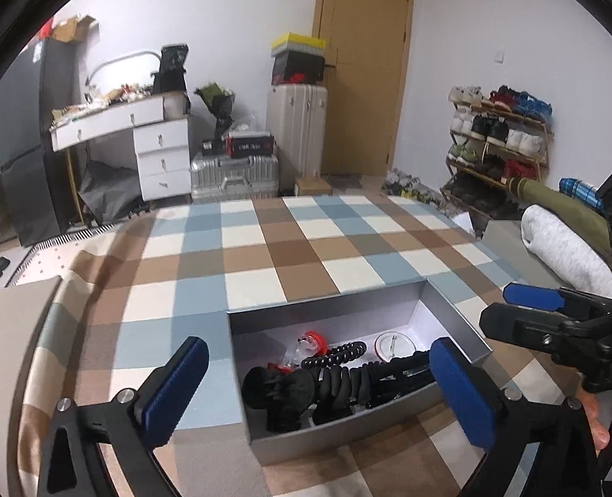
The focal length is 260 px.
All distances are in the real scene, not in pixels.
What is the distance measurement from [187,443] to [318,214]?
0.411 meters

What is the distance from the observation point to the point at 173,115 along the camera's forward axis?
120.5 cm

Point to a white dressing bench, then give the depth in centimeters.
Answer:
(120, 126), 106.1 centimeters

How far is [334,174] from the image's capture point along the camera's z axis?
2.187 meters

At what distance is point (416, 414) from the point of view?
165mm

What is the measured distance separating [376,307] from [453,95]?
1648 mm

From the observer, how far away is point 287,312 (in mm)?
187

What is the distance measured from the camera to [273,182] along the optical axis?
53.49 inches

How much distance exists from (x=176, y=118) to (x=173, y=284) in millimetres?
1359

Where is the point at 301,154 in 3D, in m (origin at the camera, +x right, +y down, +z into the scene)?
(-0.028, -0.572, 1.517)

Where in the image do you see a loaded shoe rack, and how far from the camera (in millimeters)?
(500, 134), 1011 millimeters

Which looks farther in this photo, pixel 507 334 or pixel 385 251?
pixel 385 251

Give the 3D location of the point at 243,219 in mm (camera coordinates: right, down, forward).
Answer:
(-108, -50, 440)

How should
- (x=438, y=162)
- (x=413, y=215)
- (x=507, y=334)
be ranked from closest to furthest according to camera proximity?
(x=507, y=334) < (x=413, y=215) < (x=438, y=162)

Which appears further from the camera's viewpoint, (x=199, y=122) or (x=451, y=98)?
(x=199, y=122)

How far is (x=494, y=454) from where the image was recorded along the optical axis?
34mm

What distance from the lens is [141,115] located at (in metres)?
1.085

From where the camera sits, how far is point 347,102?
187.2 cm

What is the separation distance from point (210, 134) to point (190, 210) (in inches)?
59.30

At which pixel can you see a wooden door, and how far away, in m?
[361, 75], 1.766 m
